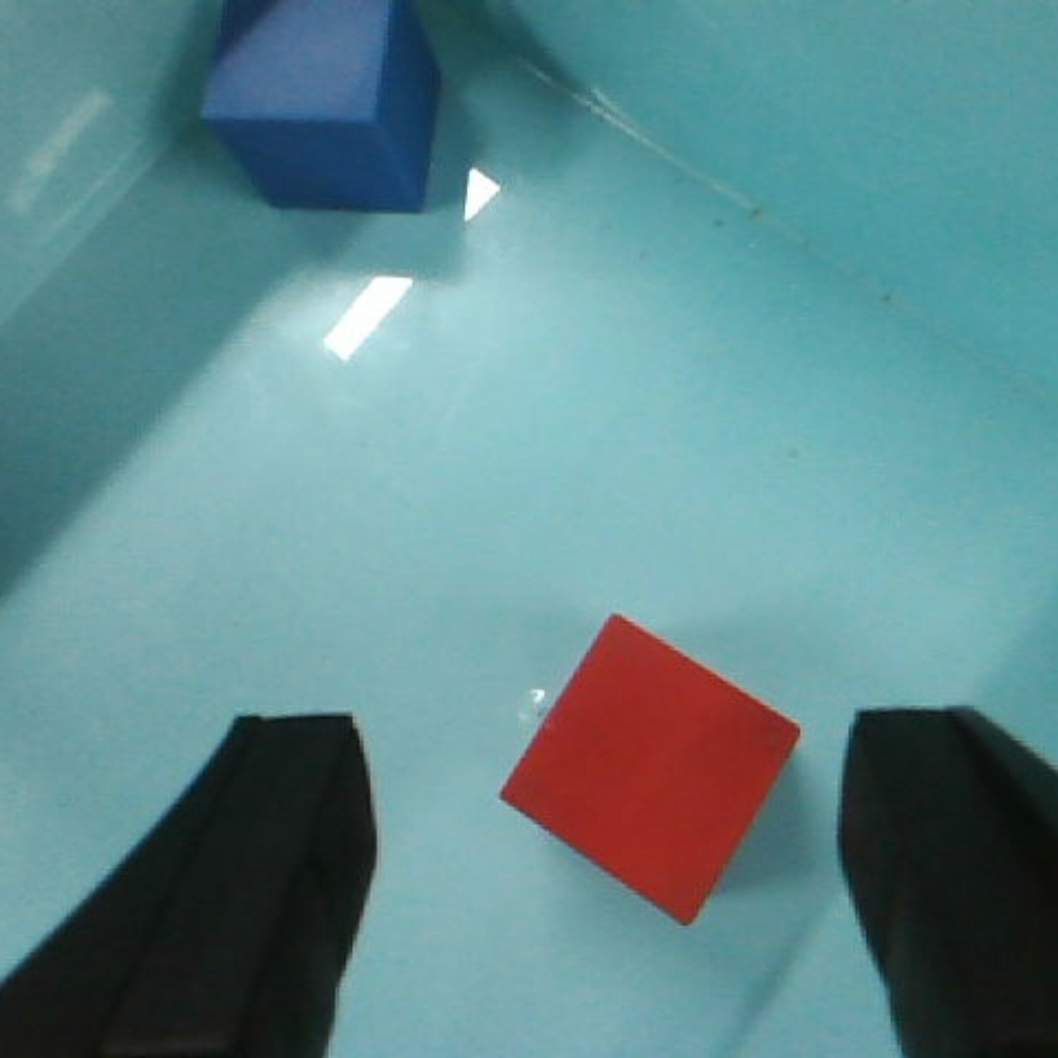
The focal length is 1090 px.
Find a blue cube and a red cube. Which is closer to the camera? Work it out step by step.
Blue cube: at (325, 100), depth ~ 21.5 cm
Red cube: at (651, 763), depth ~ 17.0 cm
Compare the depths: 17.0 < 21.5
Answer: red cube
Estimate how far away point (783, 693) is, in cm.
21.2
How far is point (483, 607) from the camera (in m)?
0.22
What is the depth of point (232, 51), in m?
0.22
